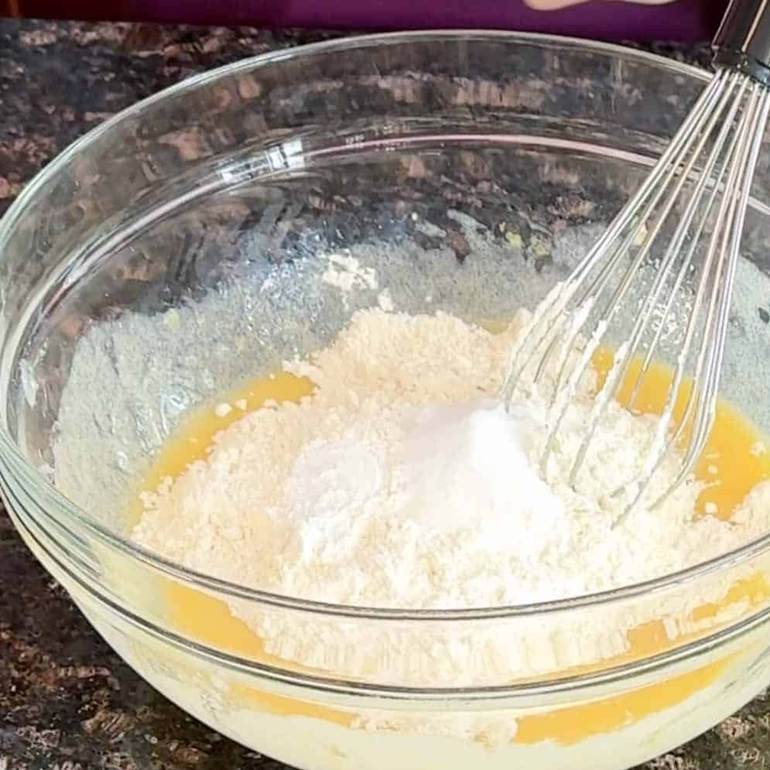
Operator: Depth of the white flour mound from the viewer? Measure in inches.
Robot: 21.0 inches
